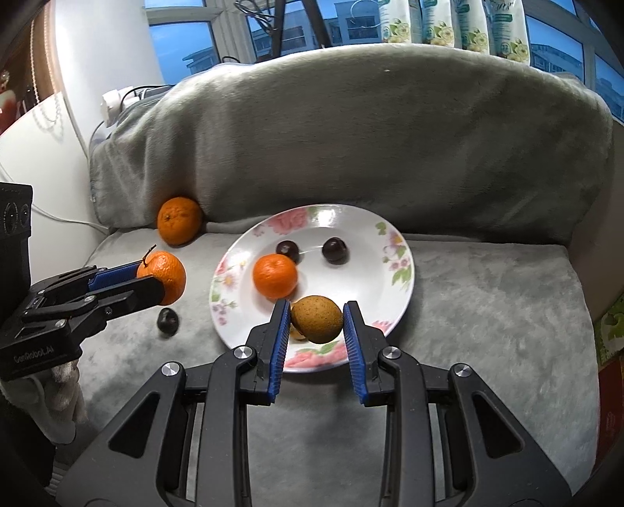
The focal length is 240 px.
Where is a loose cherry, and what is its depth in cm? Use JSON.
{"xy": [167, 320], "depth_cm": 20.4}
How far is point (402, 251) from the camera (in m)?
0.193
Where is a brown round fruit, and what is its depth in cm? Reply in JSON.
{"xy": [316, 319], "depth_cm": 11.1}
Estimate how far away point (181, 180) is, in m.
0.292
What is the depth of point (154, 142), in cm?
24.2
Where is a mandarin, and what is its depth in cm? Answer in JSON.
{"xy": [275, 275], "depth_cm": 19.9}
